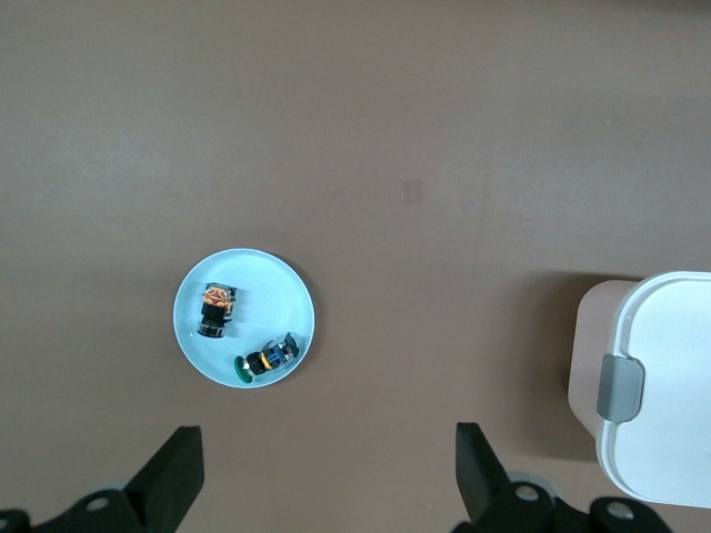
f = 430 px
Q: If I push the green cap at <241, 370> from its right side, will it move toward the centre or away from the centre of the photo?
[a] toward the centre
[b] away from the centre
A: b
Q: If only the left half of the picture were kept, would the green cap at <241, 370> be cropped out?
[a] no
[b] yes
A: a
